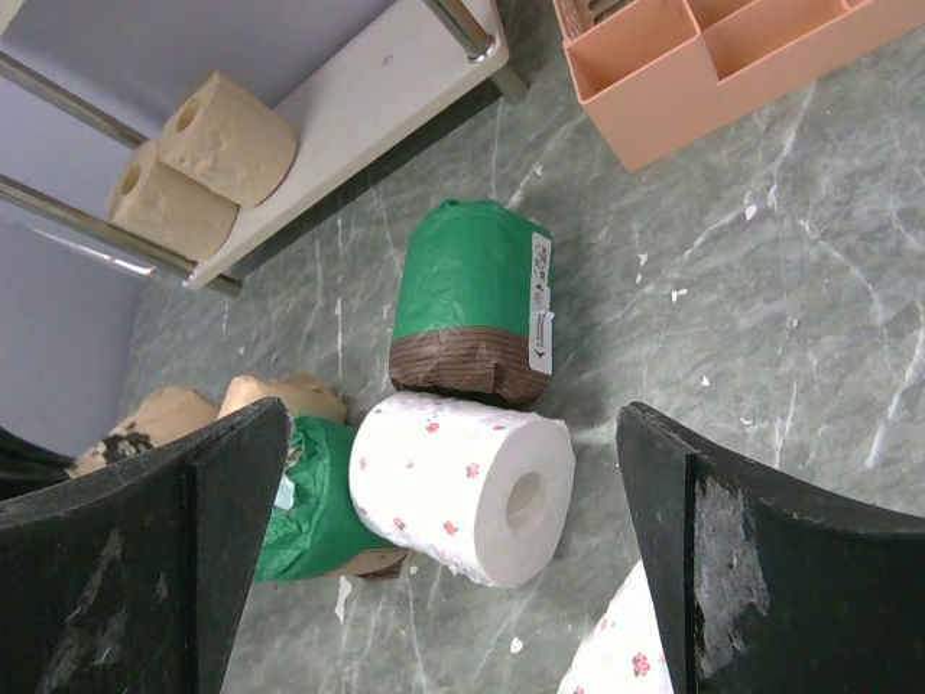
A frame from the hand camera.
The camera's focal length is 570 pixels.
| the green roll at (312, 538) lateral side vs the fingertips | left |
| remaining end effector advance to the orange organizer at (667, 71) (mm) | 291 |
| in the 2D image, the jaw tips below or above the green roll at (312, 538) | above |
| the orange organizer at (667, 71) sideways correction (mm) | 129 to the right |
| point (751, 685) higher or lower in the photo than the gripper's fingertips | lower |
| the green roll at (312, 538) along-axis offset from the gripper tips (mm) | 56 |
